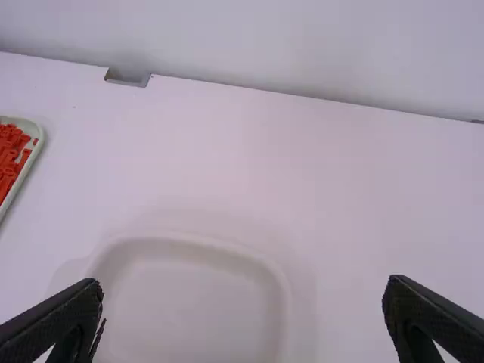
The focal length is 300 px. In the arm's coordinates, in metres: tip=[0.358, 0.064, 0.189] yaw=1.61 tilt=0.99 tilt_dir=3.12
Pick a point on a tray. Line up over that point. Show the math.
Tray: pixel (32, 147)
Going straight down, the gripper lands at: (223, 337)
Gap right in the picture ≈ -0.244 m
Gap up in the picture ≈ 0.208 m
Picture right, in the arm's axes = (cos(yaw), sin(yaw)) = (cos(1.61), sin(1.61)) = (-0.039, 0.999)
Picture up, in the arm's axes = (-sin(yaw), cos(yaw)) = (-0.999, -0.039)
Move = gap right × picture right + gap up × picture up = -0.244 × (-0.039, 0.999) + 0.208 × (-0.999, -0.039) = (-0.198, -0.252) m
Target = tip + move = (0.358, 0.064) + (-0.198, -0.252) = (0.160, -0.188) m
Distance to move = √((-0.198)² + (-0.252)²) = 0.320 m
Lined up already (within 0.02 m)? 0.320 ≥ 0.02, so no
